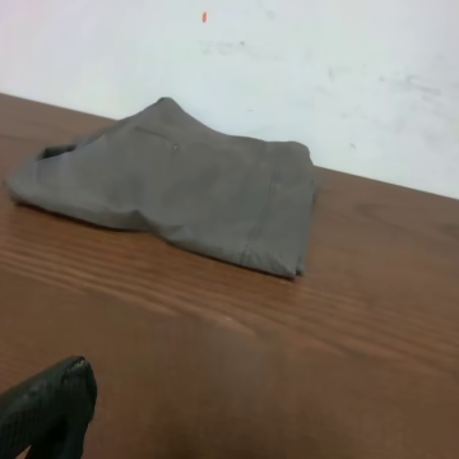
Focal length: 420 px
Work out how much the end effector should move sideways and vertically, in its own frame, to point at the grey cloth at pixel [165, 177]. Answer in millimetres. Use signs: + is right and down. (-131, 68)
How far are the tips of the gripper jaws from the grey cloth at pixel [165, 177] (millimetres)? 369
